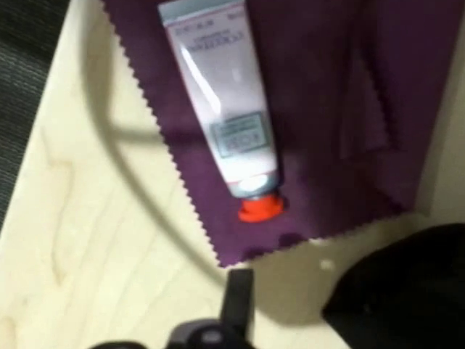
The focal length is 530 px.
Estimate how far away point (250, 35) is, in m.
0.183
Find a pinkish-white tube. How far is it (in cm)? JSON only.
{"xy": [223, 95], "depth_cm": 19.1}
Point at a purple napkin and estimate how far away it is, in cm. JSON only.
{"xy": [321, 102], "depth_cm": 19.5}
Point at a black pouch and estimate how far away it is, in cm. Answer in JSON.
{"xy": [429, 306], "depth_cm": 20.5}
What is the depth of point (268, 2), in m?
0.179
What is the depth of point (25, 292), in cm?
23.2
